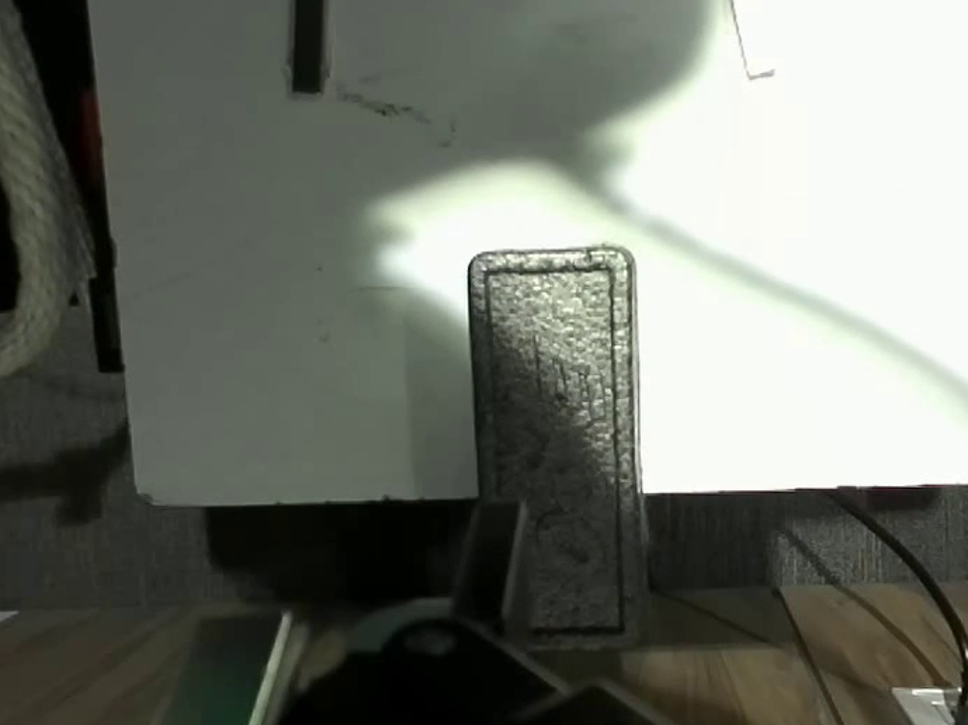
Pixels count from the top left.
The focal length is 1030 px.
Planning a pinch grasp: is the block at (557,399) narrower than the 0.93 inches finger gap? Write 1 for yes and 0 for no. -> 0
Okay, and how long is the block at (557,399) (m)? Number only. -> 0.127
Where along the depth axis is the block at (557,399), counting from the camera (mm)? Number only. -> 327
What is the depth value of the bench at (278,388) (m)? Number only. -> 0.345
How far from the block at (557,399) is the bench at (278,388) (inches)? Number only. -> 3.8
